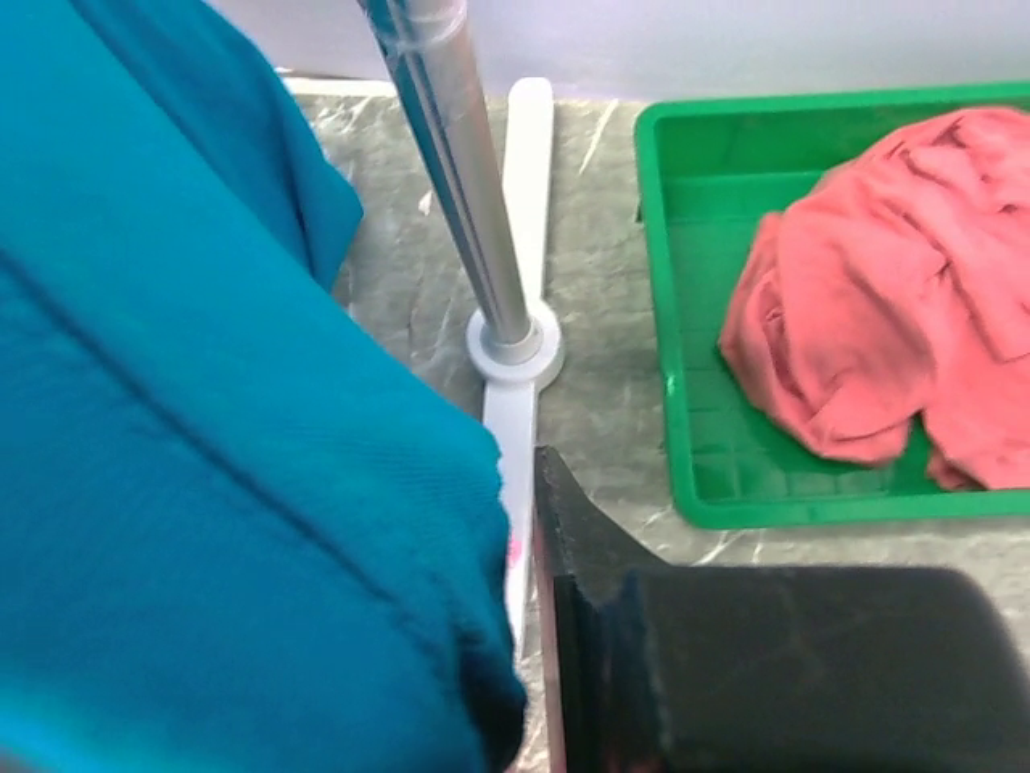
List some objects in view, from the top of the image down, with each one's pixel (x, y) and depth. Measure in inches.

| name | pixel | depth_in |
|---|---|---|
| green plastic tray | [708, 171] | 16.4 |
| metal garment rack | [496, 221] | 9.3 |
| red cloth | [897, 290] | 13.1 |

